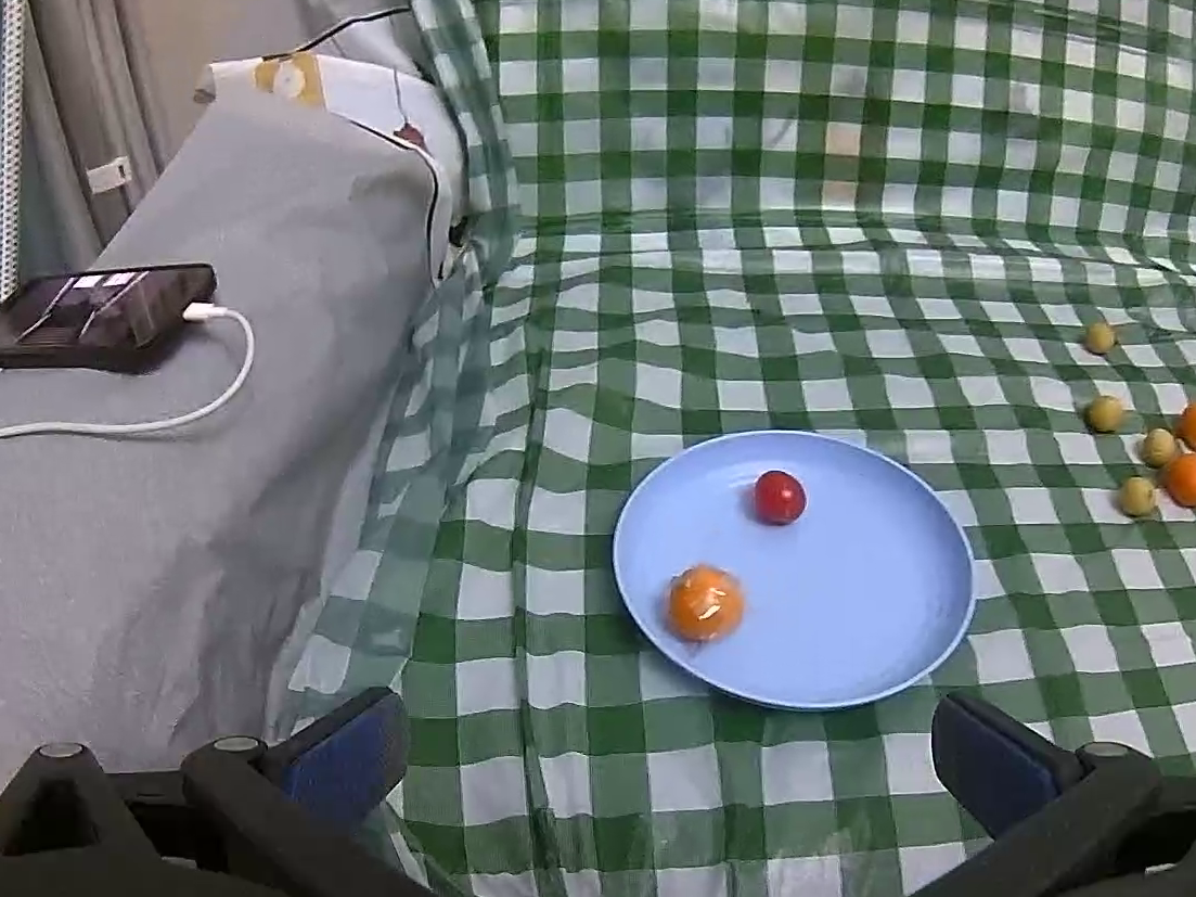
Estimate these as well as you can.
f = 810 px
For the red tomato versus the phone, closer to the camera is the phone.
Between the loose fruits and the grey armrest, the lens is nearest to the grey armrest.
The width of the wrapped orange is 0.041 m.
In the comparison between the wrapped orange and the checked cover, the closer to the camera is the wrapped orange.
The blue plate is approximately 0.197 m in width.
